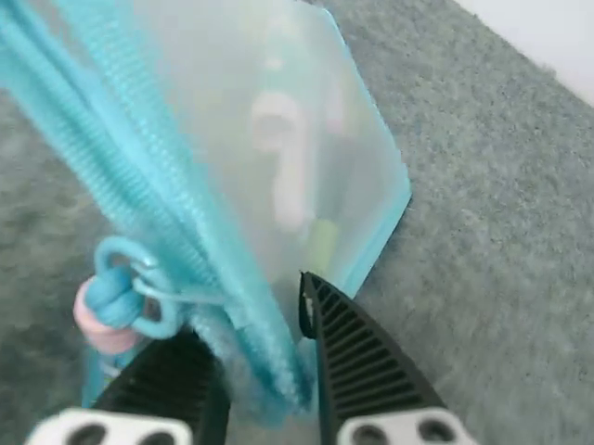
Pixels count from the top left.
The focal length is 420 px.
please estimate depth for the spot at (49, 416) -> 0.178 m
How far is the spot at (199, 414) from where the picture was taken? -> 0.080 m
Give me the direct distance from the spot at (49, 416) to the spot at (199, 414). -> 0.141 m
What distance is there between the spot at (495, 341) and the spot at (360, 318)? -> 0.170 m
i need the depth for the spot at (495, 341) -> 0.243 m
